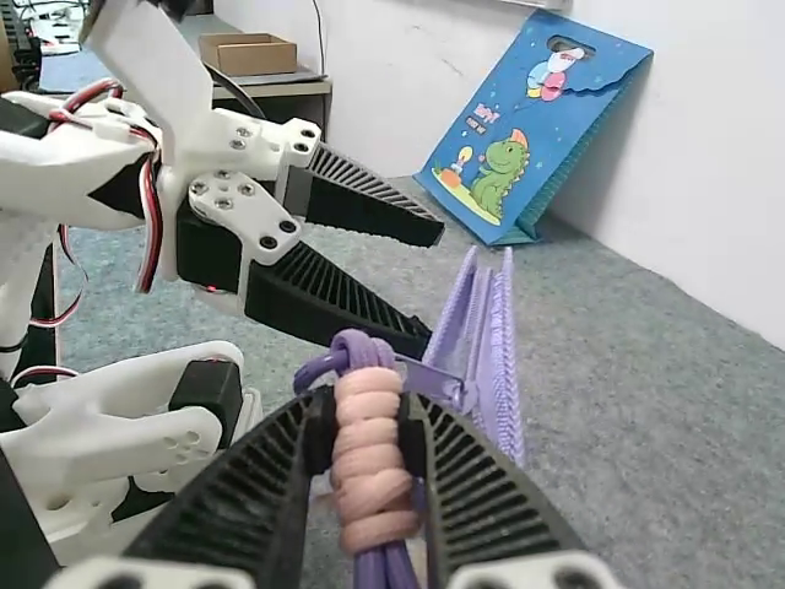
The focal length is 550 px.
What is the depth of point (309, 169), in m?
0.214
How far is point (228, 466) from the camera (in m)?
0.093
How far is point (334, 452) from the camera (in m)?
0.115
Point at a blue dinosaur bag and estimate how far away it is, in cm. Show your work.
Location: (516, 141)
Endpoints: (466, 224), (586, 27)
Apparent size = √((586 - 466)² + (224 - 27)²) = 231 px
Physical size ≈ 26.5 cm
Depth = focal length · physical size / apparent size = 550 · 26.5 / 231 = 63.1 cm
